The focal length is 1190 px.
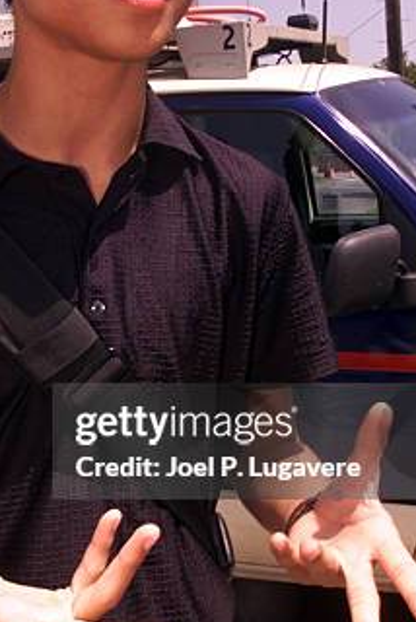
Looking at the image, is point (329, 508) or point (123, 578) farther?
point (329, 508)

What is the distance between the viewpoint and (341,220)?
13.3ft

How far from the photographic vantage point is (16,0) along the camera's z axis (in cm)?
149

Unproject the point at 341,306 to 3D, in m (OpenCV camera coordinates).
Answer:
(0.39, -0.02, 3.48)

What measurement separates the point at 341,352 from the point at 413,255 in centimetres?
38

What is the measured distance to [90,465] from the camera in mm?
1379

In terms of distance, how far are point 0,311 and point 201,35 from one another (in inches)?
116

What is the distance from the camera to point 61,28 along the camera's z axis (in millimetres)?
1432

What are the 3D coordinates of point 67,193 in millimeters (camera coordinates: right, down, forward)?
(-173, -144, 1452)

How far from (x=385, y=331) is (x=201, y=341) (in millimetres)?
2376

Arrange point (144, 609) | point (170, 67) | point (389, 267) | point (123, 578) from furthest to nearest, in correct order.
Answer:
point (170, 67) > point (389, 267) > point (144, 609) > point (123, 578)

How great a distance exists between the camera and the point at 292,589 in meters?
4.86

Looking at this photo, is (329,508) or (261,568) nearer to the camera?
(329,508)

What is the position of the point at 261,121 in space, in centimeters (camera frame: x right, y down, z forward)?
(18, -65, 406)

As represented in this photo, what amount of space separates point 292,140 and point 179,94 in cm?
44

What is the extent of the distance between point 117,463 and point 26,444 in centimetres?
12

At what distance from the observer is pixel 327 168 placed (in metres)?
4.00

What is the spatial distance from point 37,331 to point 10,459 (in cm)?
15

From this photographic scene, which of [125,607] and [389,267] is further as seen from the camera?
[389,267]

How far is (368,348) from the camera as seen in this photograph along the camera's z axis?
380cm

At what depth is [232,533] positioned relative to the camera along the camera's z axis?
13.4 feet

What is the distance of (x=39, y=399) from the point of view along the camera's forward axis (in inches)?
53.7

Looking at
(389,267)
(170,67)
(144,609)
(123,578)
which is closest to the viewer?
(123,578)
